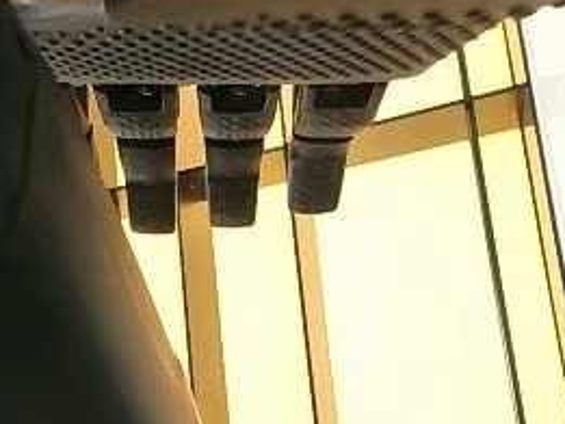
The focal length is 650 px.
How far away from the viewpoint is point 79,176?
0.058m

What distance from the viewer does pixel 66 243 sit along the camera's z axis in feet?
0.180

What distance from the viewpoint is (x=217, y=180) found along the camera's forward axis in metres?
0.174

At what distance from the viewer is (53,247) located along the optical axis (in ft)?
0.175

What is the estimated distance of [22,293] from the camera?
5.1cm

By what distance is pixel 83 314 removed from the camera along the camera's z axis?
0.056m

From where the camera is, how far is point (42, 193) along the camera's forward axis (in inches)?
2.08

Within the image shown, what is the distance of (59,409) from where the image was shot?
5.5 cm
